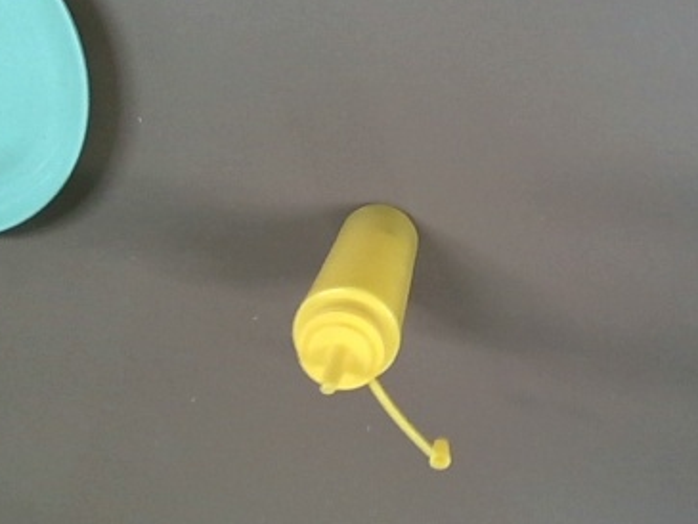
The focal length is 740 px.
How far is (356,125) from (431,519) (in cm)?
28.9

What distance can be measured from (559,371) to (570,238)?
0.09 metres

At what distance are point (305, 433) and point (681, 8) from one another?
35.6 centimetres

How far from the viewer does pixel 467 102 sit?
41.5 cm

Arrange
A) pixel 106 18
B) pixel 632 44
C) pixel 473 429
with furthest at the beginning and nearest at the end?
pixel 473 429
pixel 106 18
pixel 632 44

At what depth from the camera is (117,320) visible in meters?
0.50

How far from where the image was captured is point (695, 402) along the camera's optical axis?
463 mm

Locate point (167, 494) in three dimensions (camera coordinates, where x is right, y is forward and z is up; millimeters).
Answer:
(-132, 554, -171)

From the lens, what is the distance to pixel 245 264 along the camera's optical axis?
475 millimetres

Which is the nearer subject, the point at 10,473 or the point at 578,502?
the point at 578,502

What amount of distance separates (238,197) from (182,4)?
11.2 centimetres

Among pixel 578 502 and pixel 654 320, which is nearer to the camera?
pixel 654 320

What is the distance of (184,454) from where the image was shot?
53.9 cm

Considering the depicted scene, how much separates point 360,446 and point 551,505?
143 mm

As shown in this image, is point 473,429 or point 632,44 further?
point 473,429

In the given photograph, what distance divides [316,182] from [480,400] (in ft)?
0.59

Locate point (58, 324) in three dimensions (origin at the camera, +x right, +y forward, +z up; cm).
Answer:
(-19.1, 51.2, -4.2)

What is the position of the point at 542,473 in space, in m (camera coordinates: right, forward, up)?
(0.135, 0.501, -0.148)

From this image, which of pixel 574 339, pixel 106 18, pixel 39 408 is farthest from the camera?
pixel 39 408

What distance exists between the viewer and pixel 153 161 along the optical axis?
458mm

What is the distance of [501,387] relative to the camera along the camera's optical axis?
48.0 centimetres

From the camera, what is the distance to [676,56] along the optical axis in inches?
15.28

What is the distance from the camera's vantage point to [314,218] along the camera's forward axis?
17.97 inches
